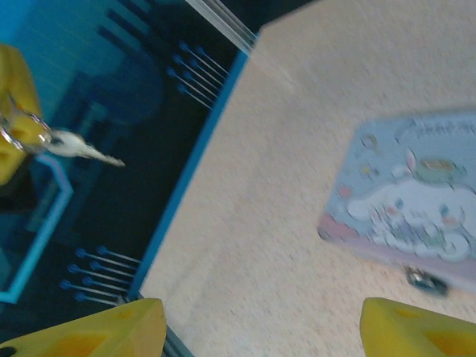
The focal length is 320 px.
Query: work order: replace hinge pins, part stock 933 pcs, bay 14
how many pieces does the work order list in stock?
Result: it lists 933 pcs in stock.
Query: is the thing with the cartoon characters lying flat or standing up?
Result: it's lying flat on the speckled surface.
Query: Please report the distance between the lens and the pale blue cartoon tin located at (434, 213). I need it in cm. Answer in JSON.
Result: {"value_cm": 23.3}
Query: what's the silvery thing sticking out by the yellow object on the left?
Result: a metal key
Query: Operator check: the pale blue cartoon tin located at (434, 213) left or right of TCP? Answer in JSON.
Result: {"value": "right"}
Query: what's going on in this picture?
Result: a gripper with yellow fingers is over a speckled countertop where a pale cartoon-printed item lies, next to a dark mat with blue circuit-like lines, with a yellow object and a key in view on the left.
